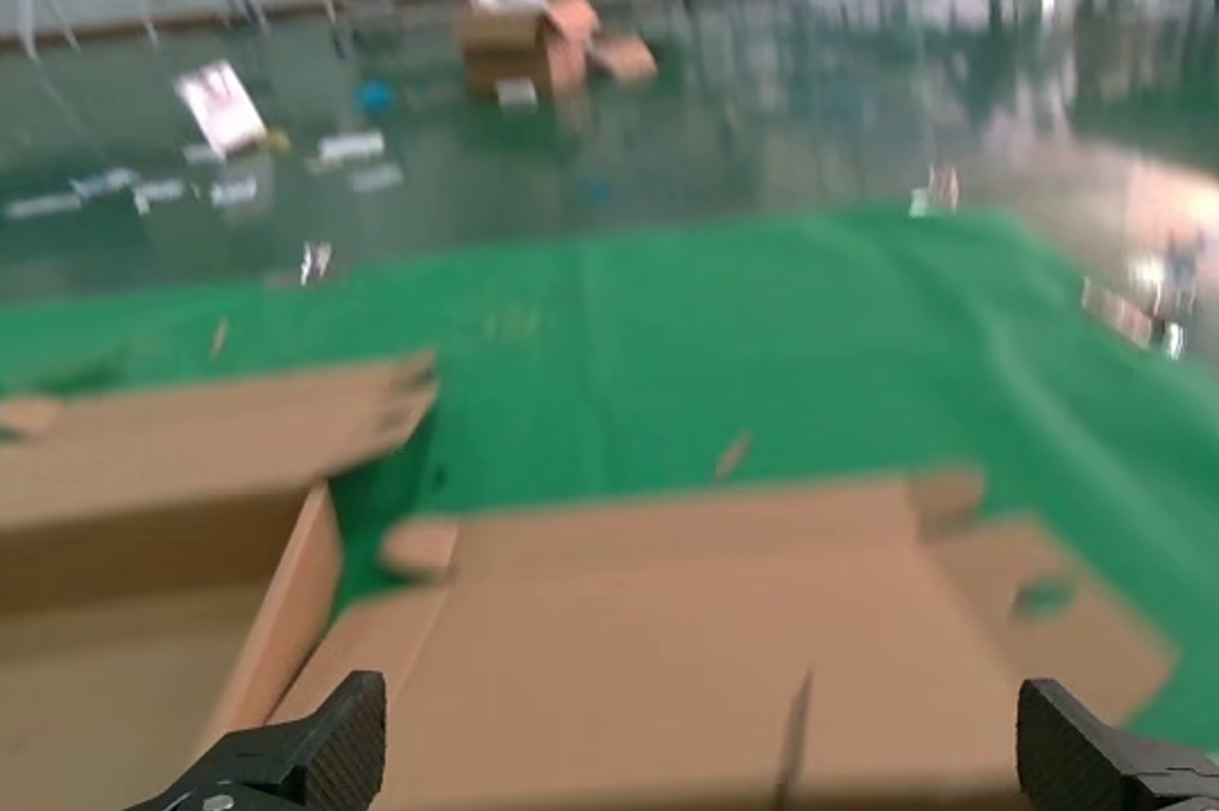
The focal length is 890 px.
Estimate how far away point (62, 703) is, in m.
0.394
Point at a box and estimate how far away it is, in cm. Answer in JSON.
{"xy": [782, 669], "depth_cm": 33.4}
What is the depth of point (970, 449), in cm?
50.1
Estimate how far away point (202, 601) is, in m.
0.445
